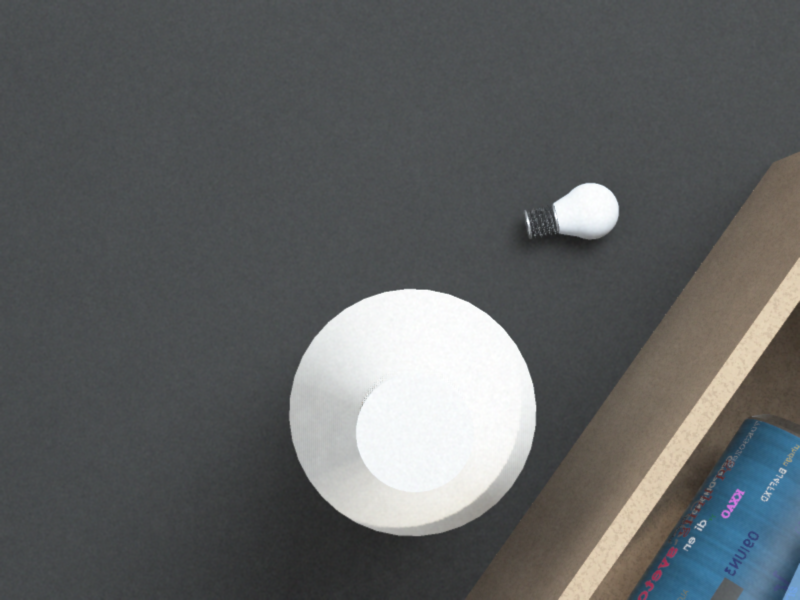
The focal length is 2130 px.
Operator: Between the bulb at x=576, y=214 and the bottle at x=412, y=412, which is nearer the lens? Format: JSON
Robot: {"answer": "bottle"}
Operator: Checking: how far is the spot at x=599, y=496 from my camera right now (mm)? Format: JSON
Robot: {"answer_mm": 681}
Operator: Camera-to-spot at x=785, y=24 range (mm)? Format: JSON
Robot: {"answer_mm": 842}
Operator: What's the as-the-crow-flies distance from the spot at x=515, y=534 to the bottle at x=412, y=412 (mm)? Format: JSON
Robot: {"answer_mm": 295}
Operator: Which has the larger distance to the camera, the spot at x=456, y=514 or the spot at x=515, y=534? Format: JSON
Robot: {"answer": "spot at x=515, y=534"}
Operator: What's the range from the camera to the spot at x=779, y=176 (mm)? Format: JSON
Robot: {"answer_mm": 793}
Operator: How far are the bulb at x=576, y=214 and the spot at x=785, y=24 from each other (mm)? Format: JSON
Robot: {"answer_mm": 115}
